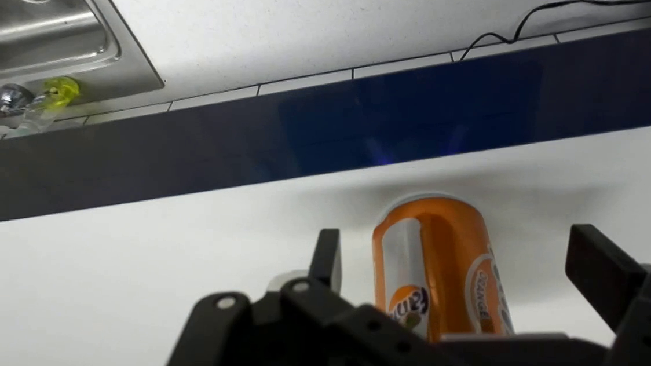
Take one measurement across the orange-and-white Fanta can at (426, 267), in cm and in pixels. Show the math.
Physical span ≈ 5.3 cm
Endpoints: (374, 272), (494, 261)
Apparent span = √((494 - 374)² + (272 - 261)²) = 121 px
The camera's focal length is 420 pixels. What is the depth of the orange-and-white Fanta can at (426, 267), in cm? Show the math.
Distance from the camera = focal length · physical span / apparent span = 420 · 5.3 / 121 = 18.4 cm
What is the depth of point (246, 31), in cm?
81.3
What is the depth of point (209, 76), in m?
0.885
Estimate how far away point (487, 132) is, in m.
0.187
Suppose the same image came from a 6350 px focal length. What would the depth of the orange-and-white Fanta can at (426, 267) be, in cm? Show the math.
Distance from the camera = focal length · physical span / apparent span = 6350 · 5.3 / 121 = 278.1 cm
